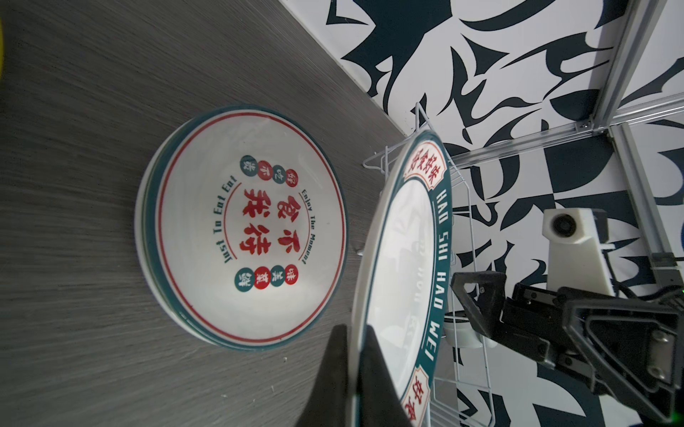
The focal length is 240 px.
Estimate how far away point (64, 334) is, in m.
0.134
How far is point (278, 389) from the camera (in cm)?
23.6
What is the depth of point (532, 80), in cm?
52.2
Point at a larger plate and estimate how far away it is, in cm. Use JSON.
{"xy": [241, 205], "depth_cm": 22.0}
